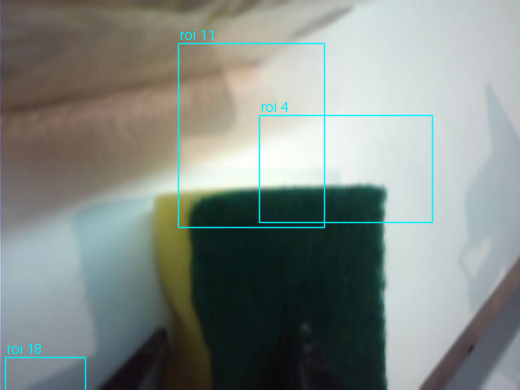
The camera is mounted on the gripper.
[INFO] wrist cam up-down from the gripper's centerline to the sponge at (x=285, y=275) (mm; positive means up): 18
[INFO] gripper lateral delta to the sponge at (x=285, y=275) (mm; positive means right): 14
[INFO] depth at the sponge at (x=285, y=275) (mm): 91
